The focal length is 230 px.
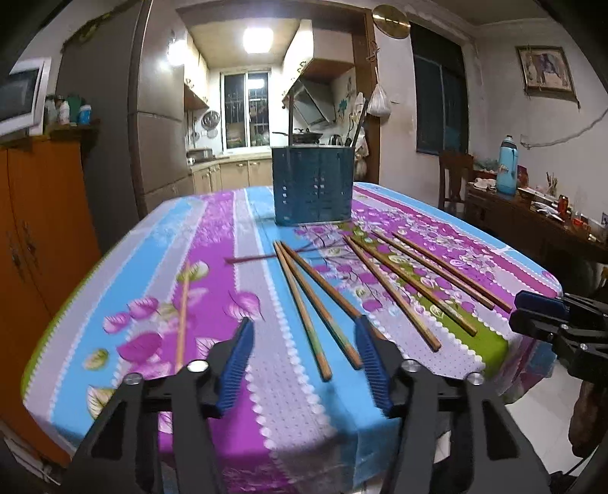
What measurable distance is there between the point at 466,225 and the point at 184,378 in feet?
1.862

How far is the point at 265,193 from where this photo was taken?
68.2 centimetres

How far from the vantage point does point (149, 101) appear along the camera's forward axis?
0.656m

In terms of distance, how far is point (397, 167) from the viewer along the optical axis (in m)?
1.605

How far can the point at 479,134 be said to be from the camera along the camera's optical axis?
163.8 centimetres

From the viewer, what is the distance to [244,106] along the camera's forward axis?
3033 mm

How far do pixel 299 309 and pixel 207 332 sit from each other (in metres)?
0.087

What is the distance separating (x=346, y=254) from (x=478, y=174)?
84.60 inches

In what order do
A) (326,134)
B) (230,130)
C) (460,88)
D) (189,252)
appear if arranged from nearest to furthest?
1. (189,252)
2. (460,88)
3. (326,134)
4. (230,130)

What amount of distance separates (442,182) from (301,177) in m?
1.904

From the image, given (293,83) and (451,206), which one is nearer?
(451,206)

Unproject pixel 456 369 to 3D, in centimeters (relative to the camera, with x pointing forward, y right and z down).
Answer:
(13.8, 11.9, 8.6)

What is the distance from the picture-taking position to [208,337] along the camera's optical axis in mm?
182

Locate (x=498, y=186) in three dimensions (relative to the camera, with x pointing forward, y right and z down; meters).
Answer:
(0.969, 1.147, -0.430)

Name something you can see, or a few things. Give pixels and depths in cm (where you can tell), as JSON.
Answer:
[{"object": "lone chopstick", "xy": [183, 304], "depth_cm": 22.0}, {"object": "sticks", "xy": [359, 122]}, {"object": "blue holder", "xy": [314, 186], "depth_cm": 38.9}]

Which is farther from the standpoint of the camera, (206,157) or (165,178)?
(206,157)

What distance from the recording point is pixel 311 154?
1.180ft

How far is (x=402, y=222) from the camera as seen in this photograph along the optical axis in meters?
0.438
